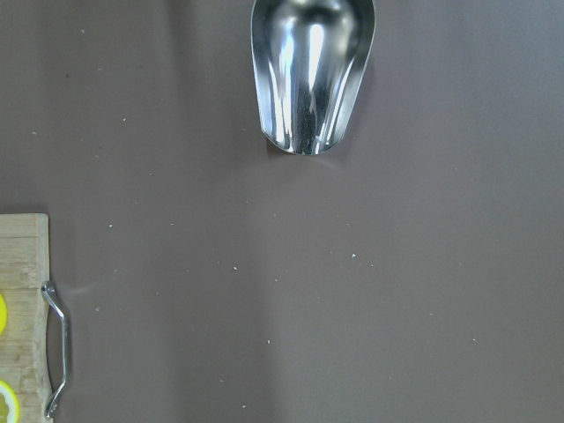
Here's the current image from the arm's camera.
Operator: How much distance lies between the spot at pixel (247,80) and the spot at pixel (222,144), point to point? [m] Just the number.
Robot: 0.061
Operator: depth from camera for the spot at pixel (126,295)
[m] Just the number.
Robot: 0.363
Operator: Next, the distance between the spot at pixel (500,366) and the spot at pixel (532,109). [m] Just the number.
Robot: 0.217
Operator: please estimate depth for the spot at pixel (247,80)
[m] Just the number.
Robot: 0.361
